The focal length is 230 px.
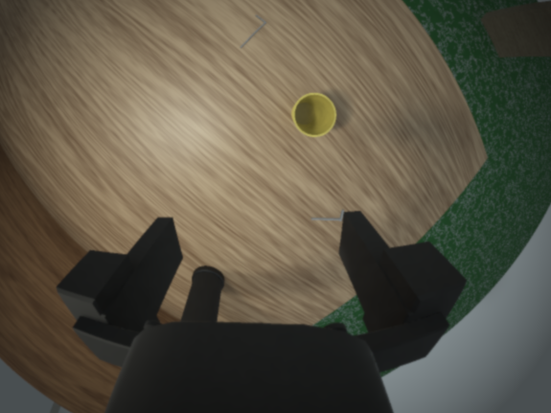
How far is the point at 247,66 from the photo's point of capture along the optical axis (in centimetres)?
38.7

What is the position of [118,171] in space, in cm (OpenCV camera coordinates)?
(-37.3, -7.6, 45.0)

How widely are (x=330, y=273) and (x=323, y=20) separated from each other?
0.629 meters

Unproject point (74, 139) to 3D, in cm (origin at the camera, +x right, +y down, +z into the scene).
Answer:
(-51.1, -15.5, 40.2)

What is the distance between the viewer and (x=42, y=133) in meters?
0.378

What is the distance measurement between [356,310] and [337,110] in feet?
7.327

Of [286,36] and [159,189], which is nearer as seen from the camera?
[286,36]

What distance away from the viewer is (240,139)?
0.448m

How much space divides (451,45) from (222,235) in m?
2.105

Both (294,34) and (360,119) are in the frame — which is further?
(360,119)

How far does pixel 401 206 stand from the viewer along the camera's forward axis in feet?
1.790

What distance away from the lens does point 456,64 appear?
1.169 m

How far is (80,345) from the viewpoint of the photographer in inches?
13.43

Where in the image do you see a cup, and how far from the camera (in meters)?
(313, 114), 0.433 meters

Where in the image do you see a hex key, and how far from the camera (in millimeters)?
(255, 31), 355 millimeters

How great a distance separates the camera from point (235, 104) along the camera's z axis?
41.8 centimetres

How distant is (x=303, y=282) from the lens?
61.9 cm

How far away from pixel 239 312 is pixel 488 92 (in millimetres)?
2551
